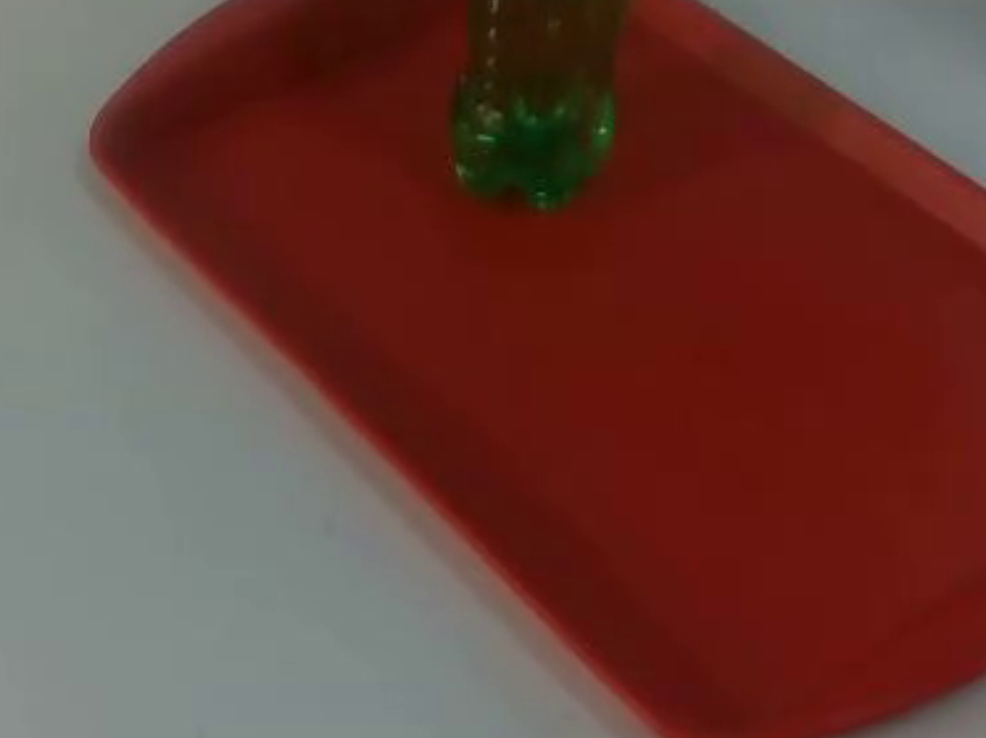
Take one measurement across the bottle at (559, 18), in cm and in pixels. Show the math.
Actual size ~ 5.3 cm
Endpoints: (469, 9), (624, 25)
Size in pixels = sqrt((624 - 469)**2 + (25 - 9)**2) = 156 px
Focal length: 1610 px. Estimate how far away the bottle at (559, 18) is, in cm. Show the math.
Distance from the camera = focal length * actual size / size in pixels = 1610 * 5.3 / 156 = 54.7 cm
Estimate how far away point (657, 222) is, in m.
0.600
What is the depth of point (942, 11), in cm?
69.4
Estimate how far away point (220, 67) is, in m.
0.633
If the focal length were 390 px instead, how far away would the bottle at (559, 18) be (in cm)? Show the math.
Distance from the camera = focal length * actual size / size in pixels = 390 * 5.3 / 156 = 13.2 cm
